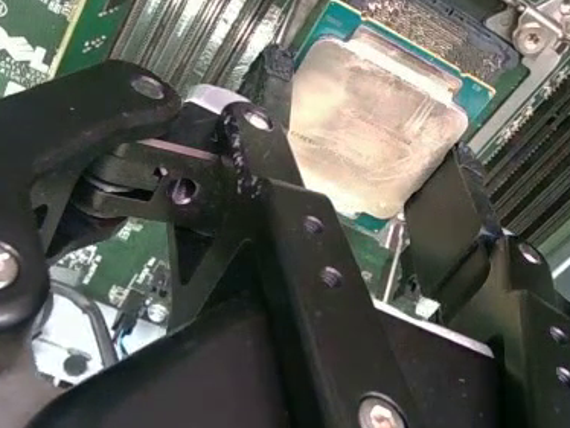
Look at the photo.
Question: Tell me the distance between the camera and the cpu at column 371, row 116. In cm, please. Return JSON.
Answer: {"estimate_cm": 13.9}

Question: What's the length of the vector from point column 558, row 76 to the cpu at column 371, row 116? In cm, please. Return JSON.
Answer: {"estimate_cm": 7.4}

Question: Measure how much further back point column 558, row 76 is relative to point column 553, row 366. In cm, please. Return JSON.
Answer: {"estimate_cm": 9.0}

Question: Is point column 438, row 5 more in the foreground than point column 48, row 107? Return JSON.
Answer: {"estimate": false}

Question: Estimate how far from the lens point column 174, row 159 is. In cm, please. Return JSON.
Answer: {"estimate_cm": 10.3}

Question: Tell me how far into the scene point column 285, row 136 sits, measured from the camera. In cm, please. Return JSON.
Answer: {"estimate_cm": 11.3}

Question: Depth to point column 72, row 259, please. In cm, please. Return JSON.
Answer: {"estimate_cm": 23.6}

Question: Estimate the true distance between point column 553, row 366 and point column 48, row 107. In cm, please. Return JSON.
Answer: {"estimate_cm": 8.1}

